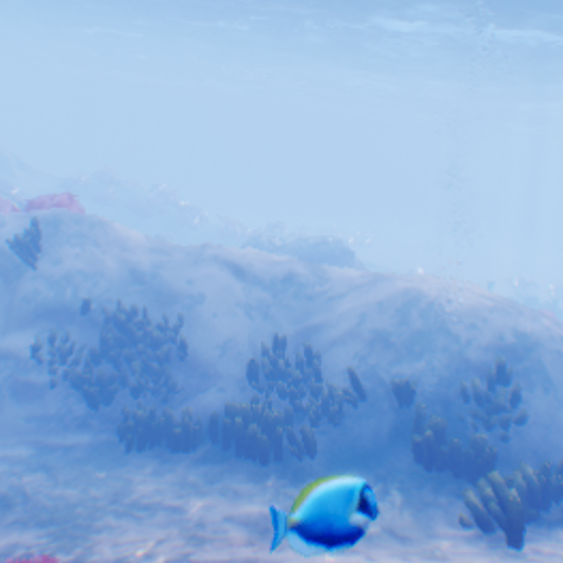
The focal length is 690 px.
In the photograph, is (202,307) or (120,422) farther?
(202,307)

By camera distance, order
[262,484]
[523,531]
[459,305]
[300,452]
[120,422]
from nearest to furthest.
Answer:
[523,531], [262,484], [300,452], [120,422], [459,305]

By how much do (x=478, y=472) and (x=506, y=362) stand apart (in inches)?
93.7

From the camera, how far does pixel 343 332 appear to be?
13.2 metres

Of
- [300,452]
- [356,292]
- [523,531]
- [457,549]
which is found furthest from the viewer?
[356,292]

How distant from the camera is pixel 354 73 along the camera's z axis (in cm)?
5231

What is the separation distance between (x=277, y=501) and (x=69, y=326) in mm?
6122

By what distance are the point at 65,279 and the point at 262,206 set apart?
2227 inches

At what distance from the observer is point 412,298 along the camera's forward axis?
43.1 feet

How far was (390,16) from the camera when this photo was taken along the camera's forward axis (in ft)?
101

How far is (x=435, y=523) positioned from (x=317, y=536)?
16.2 feet

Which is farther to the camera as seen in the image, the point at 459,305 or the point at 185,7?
the point at 185,7

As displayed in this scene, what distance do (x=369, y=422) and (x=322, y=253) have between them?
1405 cm

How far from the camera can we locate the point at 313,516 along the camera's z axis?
4.79m

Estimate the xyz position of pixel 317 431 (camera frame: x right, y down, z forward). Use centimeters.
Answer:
(57, 218, 1151)

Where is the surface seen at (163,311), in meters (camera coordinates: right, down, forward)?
(-2.34, 0.46, 14.10)

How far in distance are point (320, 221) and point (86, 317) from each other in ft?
164

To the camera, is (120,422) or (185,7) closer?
(120,422)

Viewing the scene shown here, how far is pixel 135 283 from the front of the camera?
14.5 meters

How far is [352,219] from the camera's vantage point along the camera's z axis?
71.5 metres

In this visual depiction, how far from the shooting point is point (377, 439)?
11267mm

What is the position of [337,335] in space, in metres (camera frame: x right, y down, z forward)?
(1.03, 0.85, 13.21)

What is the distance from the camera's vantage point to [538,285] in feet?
137
